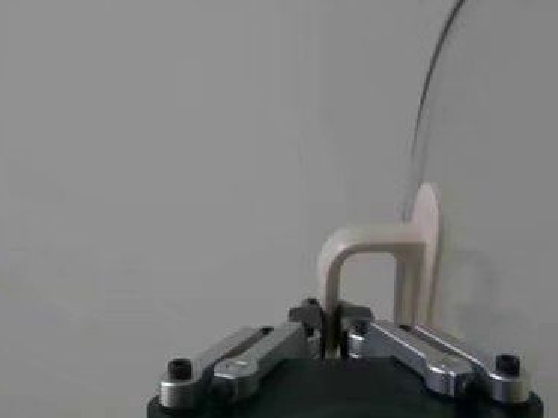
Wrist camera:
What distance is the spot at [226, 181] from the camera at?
62.3 centimetres.
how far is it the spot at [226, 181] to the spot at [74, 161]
21.6 centimetres.
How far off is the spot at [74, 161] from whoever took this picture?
67.2 centimetres.
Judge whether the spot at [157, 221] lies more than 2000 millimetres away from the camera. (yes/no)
No.
